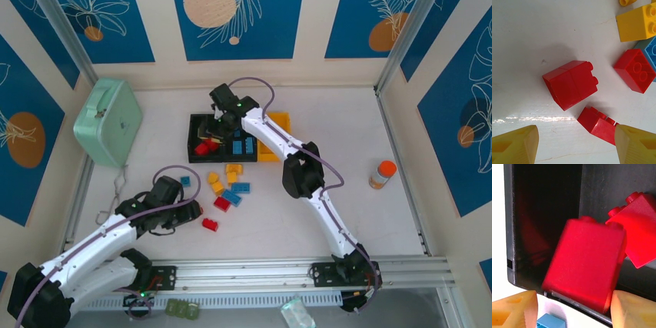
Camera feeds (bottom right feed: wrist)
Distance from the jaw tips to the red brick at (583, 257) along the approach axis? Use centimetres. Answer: 1.1 cm in the pointing direction.
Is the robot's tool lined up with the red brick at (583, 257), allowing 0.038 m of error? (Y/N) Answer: Y
